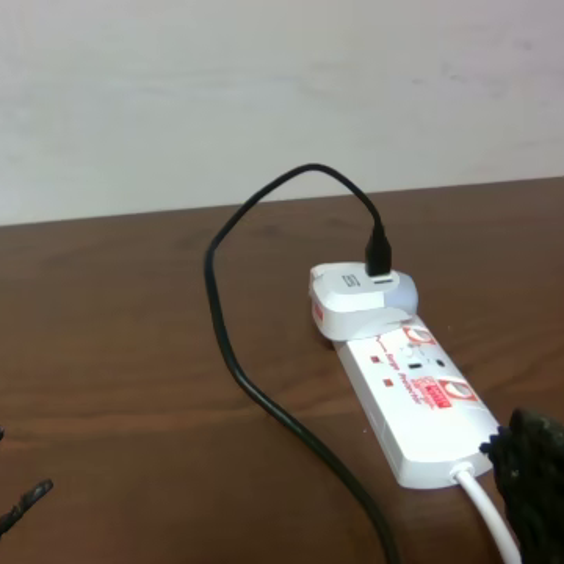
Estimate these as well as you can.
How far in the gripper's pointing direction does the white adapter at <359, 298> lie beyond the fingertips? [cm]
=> I'd say 23.5 cm.
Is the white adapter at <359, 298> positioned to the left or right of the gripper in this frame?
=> Right, no doubt.
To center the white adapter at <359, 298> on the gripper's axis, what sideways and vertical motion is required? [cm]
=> Go 8.4 cm to the right and 8.2 cm down.
